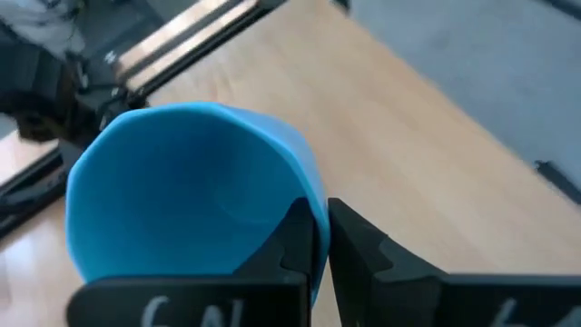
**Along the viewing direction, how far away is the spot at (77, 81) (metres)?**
Around 0.449 m

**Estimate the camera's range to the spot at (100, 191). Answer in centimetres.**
Around 10.9 cm

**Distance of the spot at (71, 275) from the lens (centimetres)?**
Around 39.5 cm

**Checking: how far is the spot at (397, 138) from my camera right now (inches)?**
Around 8.4 in

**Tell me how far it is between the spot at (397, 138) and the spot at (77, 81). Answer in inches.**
Around 18.9 in

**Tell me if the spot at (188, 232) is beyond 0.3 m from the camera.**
No

